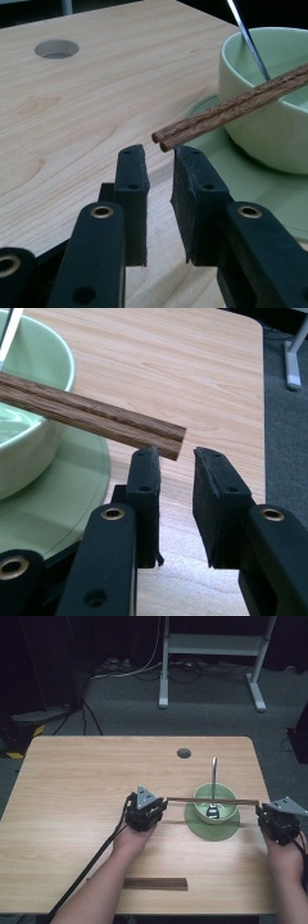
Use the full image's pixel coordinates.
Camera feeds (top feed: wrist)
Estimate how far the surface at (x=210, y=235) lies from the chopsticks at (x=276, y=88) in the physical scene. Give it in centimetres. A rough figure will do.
Best guess: 10 centimetres.
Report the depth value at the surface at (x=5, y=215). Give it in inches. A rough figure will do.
I'd estimate 6 inches.
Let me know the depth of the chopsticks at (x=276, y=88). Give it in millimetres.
Maybe 147 millimetres.
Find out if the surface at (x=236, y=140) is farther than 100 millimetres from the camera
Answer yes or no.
Yes
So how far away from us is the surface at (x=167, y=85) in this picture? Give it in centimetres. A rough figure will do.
Somewhere near 28 centimetres.
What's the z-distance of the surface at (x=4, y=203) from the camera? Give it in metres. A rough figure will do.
0.17 metres.
